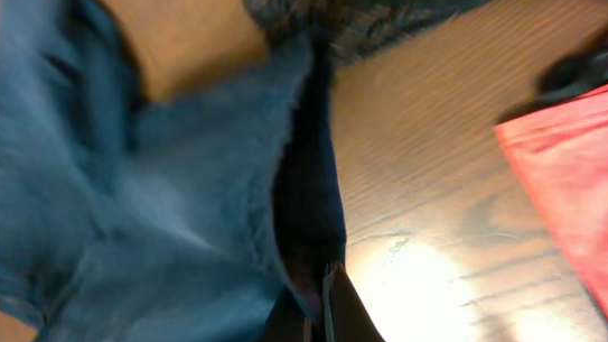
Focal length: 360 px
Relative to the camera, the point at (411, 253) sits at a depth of 0.308 m.
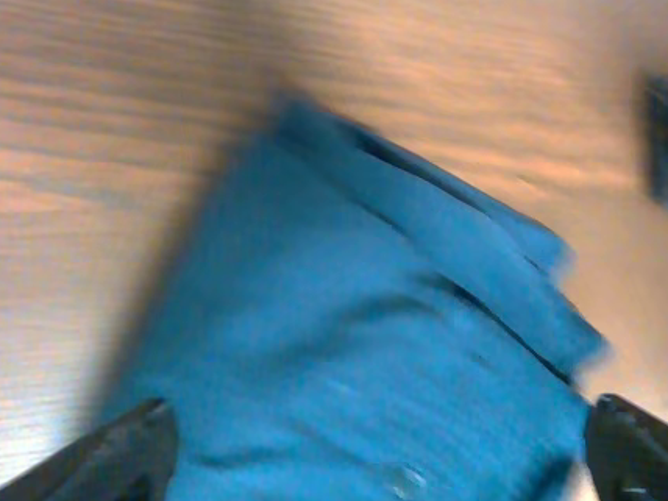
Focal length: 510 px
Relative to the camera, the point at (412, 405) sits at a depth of 0.297 m.
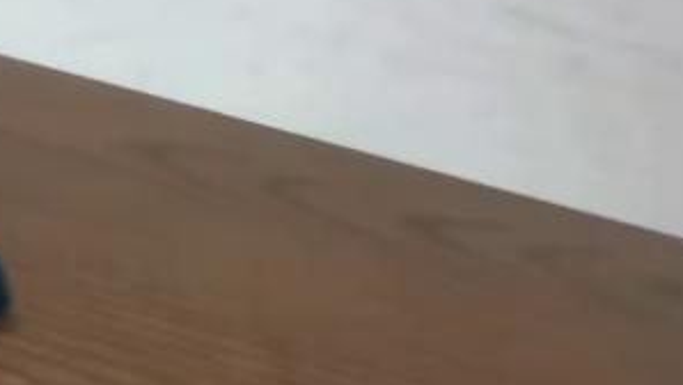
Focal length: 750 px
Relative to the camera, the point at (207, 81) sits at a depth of 0.590 m.
